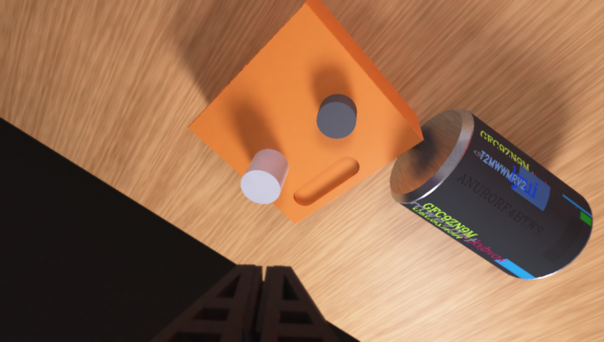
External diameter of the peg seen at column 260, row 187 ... 27 millimeters
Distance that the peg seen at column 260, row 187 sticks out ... 28 millimeters
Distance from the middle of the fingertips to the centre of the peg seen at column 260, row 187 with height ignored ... 66 millimeters
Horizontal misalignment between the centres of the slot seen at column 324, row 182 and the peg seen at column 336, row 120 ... 56 millimeters
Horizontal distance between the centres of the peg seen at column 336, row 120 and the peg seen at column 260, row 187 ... 64 millimeters
